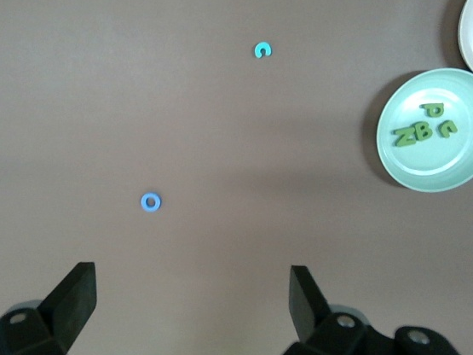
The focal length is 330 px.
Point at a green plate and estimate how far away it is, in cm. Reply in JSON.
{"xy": [429, 133], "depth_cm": 53.6}
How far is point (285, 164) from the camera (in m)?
0.557
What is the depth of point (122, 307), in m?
0.609
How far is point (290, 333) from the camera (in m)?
0.621
